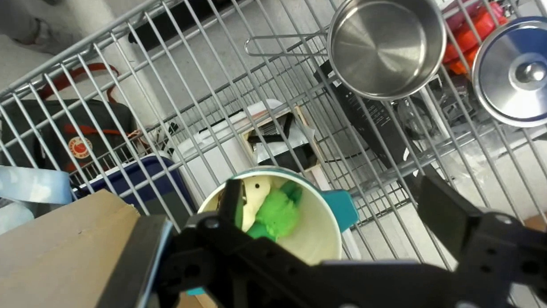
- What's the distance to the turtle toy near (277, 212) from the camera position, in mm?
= 285
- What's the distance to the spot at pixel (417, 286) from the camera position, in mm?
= 88
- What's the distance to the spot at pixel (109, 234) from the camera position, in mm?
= 296
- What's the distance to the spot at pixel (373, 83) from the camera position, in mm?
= 307
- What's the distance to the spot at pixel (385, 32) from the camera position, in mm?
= 299
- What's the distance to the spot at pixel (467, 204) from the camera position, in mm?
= 130
